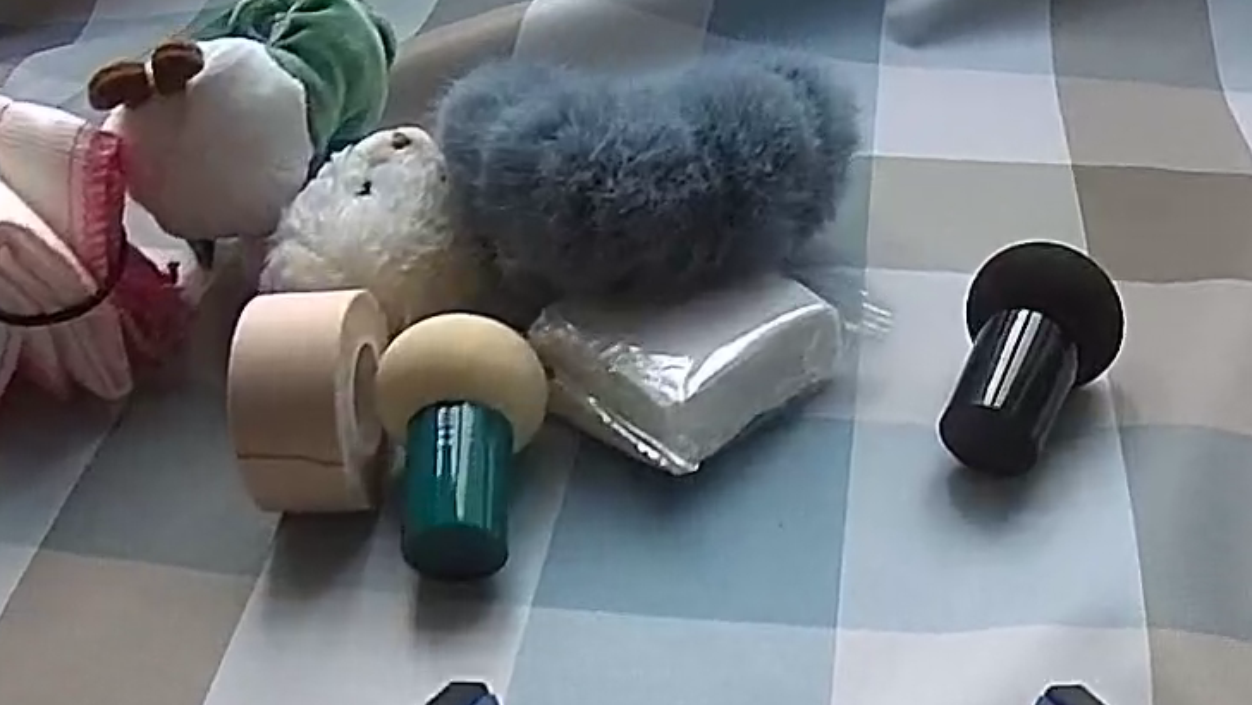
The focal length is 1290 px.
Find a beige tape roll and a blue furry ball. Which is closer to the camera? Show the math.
Beige tape roll: at (306, 430), depth ≈ 24.8 cm
Blue furry ball: at (699, 174), depth ≈ 27.6 cm
Compare the depths: 24.8 < 27.6
Answer: beige tape roll
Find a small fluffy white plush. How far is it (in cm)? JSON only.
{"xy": [374, 220], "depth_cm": 29.7}
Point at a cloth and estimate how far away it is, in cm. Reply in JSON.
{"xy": [19, 181], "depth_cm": 27.9}
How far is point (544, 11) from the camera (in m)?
0.417
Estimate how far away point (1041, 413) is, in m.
0.278
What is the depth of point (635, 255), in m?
0.279
